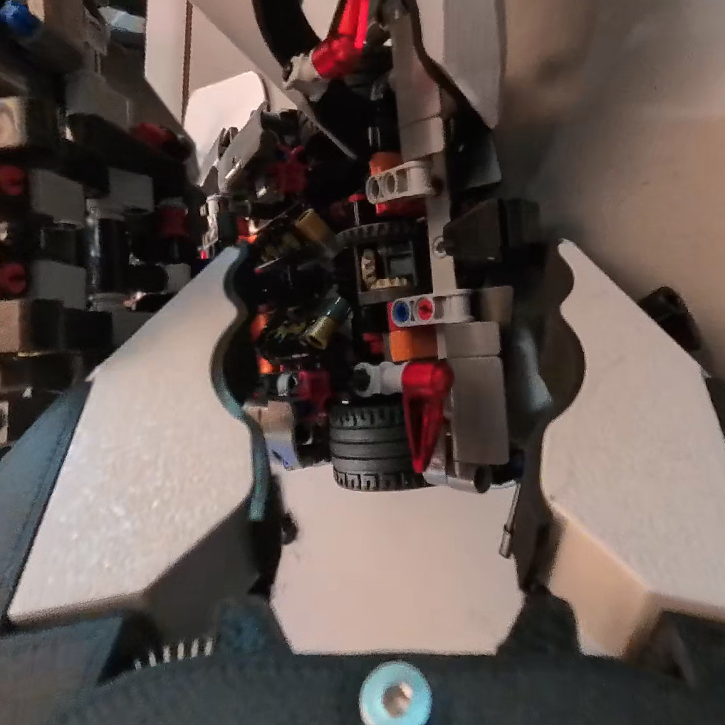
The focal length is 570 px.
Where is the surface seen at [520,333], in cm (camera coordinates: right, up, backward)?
(4.3, 0.9, -14.8)

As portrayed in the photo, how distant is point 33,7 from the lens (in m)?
0.097

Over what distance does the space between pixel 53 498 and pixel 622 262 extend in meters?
0.120

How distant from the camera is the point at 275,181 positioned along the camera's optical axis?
17.7 centimetres

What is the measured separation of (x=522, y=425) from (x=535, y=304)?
32 millimetres

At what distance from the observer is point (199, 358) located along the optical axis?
0.096 meters

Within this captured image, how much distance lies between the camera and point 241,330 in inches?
4.05

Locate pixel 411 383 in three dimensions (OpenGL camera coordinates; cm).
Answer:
(1.3, -0.3, -13.5)

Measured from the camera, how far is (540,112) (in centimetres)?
14.6

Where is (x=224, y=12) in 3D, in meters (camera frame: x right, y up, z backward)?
(-0.030, 0.080, -0.123)

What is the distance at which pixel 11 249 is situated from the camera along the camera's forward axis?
0.094 metres

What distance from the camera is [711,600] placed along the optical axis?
6.1cm

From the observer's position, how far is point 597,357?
0.091 metres

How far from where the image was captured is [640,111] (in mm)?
121
